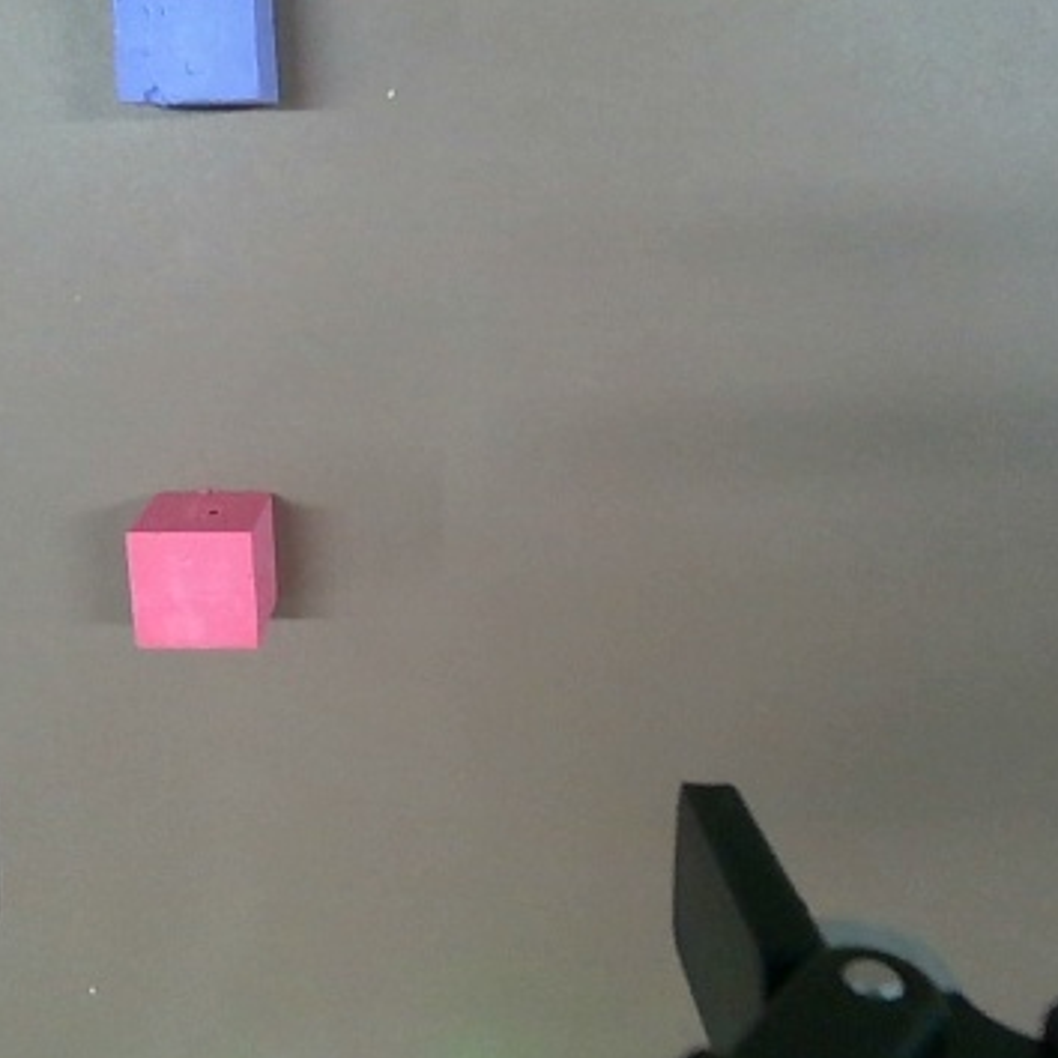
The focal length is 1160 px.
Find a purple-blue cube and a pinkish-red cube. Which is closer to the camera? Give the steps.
Purple-blue cube: pixel (189, 37), depth ≈ 48.5 cm
Pinkish-red cube: pixel (198, 575), depth ≈ 54.1 cm
Comparison: 48.5 < 54.1
Answer: purple-blue cube
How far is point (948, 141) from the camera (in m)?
0.54
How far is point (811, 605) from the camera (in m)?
0.60
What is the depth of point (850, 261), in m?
0.56
